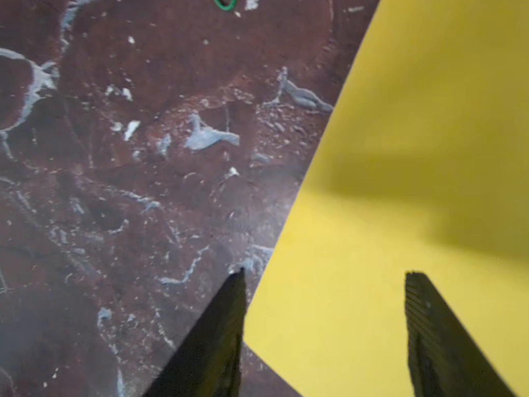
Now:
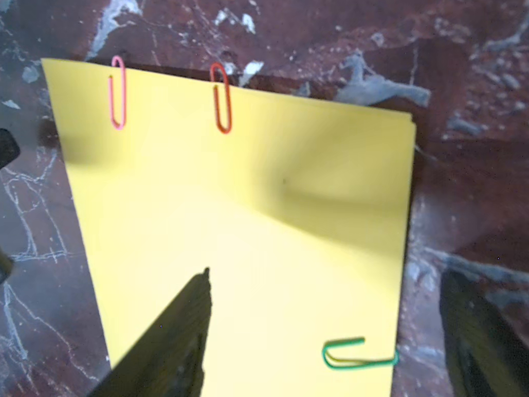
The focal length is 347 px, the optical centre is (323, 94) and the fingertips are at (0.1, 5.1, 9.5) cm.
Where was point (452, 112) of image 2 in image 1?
[253, 148]
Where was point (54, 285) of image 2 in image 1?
out of view
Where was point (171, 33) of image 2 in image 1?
[77, 102]
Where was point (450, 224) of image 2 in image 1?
[265, 226]
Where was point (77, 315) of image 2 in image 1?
[18, 347]
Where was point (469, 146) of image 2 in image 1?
[265, 170]
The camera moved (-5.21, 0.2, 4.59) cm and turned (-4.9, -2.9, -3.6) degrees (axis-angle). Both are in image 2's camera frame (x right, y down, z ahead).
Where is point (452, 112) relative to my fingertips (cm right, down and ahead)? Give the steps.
In image 1: (253, 148)
Lens distortion: small
Corrected for the turn = (253, 148) rotated by (4.9, 2.9, 3.6) degrees = (269, 114)
Parallax in x = 269 - 452 = -183 px
Pixels from centre = 269 - 323 = -54 px
Depth = (focal length × move right - pixels from centre × move ahead) / parallax = (347 × (-5.21) - (-54) × 4.59) / (-183) = (-1807.87 - (-247.86)) / (-183) = -1560.01 / (-183) = 8.5 cm
Right of the camera = (x - centre x) × depth / focal length = (452 - 323) × 8.5 / 347 = 3.2 cm
Down from the camera = (y - centre y) × depth / focal length = (112 - 94) × 8.5 / 347 = 0.4 cm
From the fingertips = (right, down, depth) - fingertips = (3.2, 0.4, 8.5) - (0.1, 5.1, 9.5) = (3.1, -4.7, -1.0) cm
Is that point where the fingertips would close? no
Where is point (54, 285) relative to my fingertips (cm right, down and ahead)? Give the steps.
In image 1: out of view, so can't triangulate
Depth ≈ 19.6 cm
Right of the camera ≈ -15.2 cm
Down from the camera ≈ 10.1 cm
From the fingertips = (right, down, depth) - fingertips = (-15.2, 10.1, 19.6) - (0.1, 5.1, 9.5) = (-15.3, 5.0, 10.1) cm
Is that point where the fingertips would close? no
